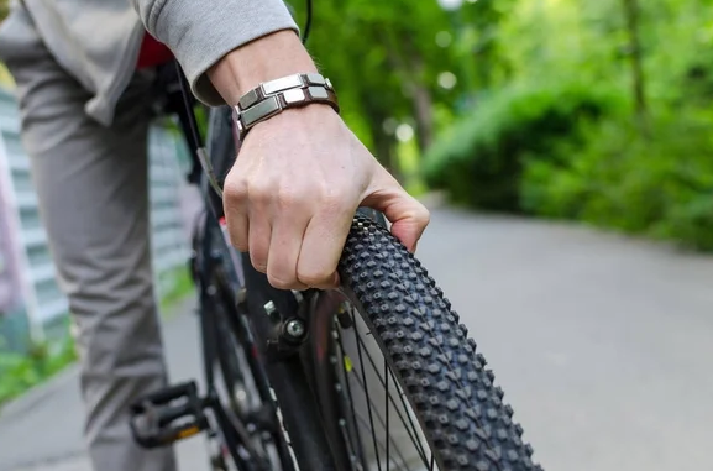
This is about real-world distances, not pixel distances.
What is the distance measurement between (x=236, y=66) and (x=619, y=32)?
7869 mm

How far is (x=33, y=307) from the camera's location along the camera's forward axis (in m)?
6.38

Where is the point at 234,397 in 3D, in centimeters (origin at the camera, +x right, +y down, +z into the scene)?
(-32, 43, 216)

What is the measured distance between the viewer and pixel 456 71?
2560 cm

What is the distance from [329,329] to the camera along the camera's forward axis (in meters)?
1.38

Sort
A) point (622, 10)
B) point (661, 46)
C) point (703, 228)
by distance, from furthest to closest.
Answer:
point (661, 46)
point (622, 10)
point (703, 228)

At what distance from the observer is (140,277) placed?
80.7 inches

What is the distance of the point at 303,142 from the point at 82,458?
2989mm

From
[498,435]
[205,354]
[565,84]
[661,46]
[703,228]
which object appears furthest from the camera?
[565,84]

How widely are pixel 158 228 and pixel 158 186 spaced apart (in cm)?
50

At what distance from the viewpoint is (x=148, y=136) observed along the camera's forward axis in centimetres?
208

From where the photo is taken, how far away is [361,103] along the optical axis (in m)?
32.6

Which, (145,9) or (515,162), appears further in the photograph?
(515,162)

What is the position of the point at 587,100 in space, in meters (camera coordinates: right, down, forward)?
(3.35, -1.96, 11.89)

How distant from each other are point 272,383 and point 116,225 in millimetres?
780

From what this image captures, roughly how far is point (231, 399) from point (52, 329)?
16.5 feet

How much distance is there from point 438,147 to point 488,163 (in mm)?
4212

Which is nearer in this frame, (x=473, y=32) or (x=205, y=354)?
(x=205, y=354)

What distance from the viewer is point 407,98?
32.1 meters

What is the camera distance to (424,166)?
60.8 ft

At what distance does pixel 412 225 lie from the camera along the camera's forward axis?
1.08m

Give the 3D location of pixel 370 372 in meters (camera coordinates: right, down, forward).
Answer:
(0.02, 0.22, 1.31)

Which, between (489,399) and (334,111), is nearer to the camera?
(489,399)
